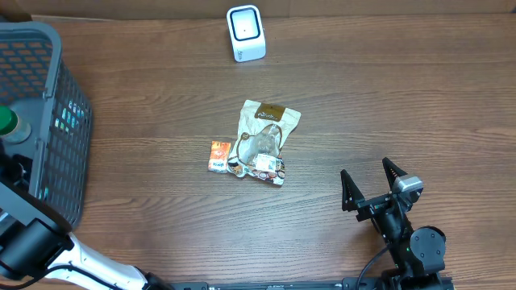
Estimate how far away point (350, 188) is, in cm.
69.9
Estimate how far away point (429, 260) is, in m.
0.58
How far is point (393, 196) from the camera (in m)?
0.74
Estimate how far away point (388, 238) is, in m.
0.68
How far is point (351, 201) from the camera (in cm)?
68.5
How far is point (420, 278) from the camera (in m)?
0.65
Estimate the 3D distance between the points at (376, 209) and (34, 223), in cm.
54.6
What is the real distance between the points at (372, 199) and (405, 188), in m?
0.09
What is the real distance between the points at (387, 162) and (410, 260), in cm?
20.7
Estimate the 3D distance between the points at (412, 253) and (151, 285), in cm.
45.8
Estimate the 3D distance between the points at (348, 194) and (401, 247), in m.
0.14
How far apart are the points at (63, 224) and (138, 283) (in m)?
0.20
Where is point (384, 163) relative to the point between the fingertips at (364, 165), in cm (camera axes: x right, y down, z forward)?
4.7, -0.4, 1.2
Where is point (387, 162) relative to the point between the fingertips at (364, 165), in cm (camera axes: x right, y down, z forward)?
4.9, -0.6, 0.3
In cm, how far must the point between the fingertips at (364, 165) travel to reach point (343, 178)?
5.3
